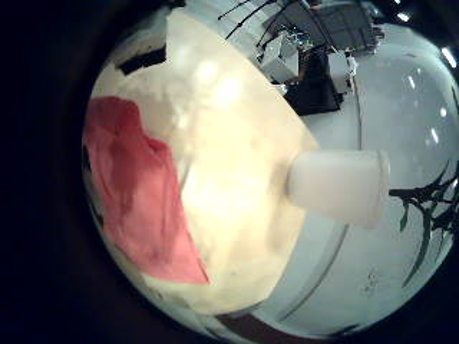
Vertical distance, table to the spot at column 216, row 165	0 millimetres.
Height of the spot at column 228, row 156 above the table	0 millimetres.
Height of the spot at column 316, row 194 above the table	79 millimetres.
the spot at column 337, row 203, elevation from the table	124 millimetres.
